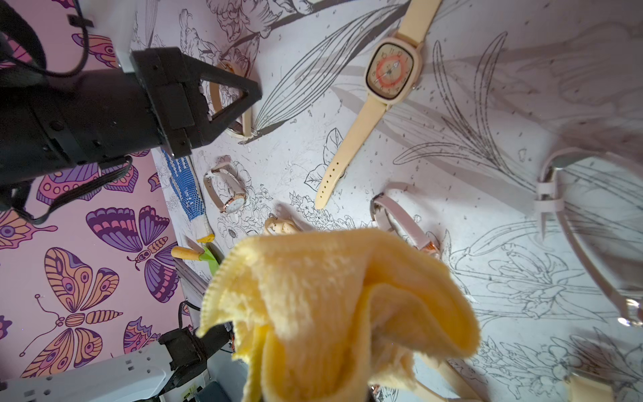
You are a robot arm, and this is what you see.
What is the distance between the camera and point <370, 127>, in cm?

Looks like 16.7 centimeters.

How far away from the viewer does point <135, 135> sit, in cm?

Around 16.5 centimeters.

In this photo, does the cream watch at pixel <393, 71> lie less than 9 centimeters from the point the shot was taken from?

No.

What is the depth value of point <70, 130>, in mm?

Roughly 143 millimeters from the viewpoint.

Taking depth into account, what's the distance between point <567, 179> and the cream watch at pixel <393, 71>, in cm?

About 10.6 centimeters.

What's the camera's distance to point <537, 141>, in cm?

It's about 11.6 centimeters away.

